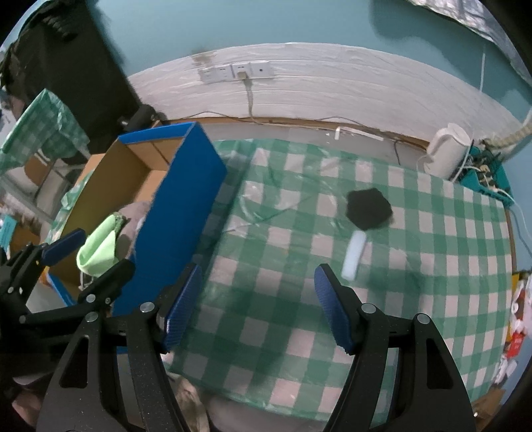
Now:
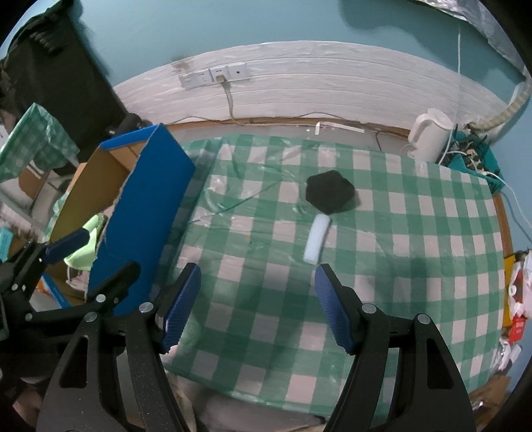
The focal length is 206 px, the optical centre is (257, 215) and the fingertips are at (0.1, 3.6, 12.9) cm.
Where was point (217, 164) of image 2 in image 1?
[251, 170]
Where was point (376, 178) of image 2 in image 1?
[409, 196]
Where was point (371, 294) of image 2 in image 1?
[399, 310]
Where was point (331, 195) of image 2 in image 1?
[371, 213]
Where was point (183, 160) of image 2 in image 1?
[215, 162]
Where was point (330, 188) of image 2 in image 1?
[370, 206]
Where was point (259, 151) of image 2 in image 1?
[296, 159]
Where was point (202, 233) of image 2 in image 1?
[237, 244]
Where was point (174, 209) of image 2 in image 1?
[204, 215]
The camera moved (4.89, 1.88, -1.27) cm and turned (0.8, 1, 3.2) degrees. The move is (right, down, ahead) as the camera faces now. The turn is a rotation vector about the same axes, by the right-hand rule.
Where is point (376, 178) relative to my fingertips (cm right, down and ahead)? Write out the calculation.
In image 1: (409, 196)
Lens distortion: too large to triangulate
Depth by eye ≈ 28.4 cm
Right of the camera ≈ 19.0 cm
Down from the camera ≈ -5.8 cm
From the fingertips = (right, down, depth) − fingertips = (19.0, -5.8, 28.4) − (0.1, 3.6, 12.9) = (18.9, -9.4, 15.5) cm
Between the fingers? no
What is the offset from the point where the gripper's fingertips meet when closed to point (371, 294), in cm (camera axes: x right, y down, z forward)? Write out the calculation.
In image 1: (399, 310)
Lens distortion: too large to triangulate
Depth by eye ≈ 22.1 cm
Right of the camera ≈ 14.8 cm
Down from the camera ≈ 10.3 cm
From the fingertips = (right, down, depth) − fingertips = (14.8, 10.3, 22.1) − (0.1, 3.6, 12.9) = (14.7, 6.7, 9.2) cm
Between the fingers? no
